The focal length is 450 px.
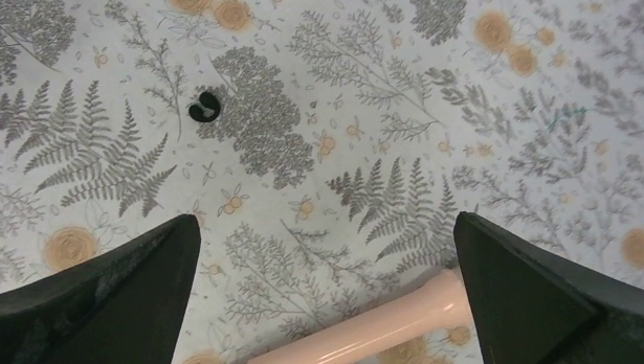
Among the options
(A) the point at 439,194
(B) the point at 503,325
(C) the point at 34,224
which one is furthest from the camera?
(A) the point at 439,194

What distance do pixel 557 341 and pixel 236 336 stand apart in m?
0.335

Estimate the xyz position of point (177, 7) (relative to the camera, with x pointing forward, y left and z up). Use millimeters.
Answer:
(389, 125, 151)

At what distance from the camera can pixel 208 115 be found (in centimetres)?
38.7

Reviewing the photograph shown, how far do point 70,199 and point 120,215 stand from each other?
0.135 ft

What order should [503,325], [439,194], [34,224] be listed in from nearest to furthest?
[503,325], [34,224], [439,194]

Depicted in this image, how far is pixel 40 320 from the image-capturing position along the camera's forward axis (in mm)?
71

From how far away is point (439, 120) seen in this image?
423mm

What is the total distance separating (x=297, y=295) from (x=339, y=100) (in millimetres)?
176

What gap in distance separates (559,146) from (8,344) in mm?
475

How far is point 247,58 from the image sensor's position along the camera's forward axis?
39.6 centimetres

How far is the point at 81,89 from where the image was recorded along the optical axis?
37.2 cm

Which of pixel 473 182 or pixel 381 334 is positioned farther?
pixel 473 182

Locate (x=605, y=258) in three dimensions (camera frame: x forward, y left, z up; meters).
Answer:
(0.445, -0.282, -0.076)

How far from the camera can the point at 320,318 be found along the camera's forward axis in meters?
0.395

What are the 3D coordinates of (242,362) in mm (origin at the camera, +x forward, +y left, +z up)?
(383, 66, -151)

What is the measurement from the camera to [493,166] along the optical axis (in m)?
0.430

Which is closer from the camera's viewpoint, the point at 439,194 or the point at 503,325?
the point at 503,325

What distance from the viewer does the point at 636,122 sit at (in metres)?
0.459

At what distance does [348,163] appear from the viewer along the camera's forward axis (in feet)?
1.333

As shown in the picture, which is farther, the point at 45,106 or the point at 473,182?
the point at 473,182

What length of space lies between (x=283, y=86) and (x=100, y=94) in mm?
153

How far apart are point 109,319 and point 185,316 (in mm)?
305
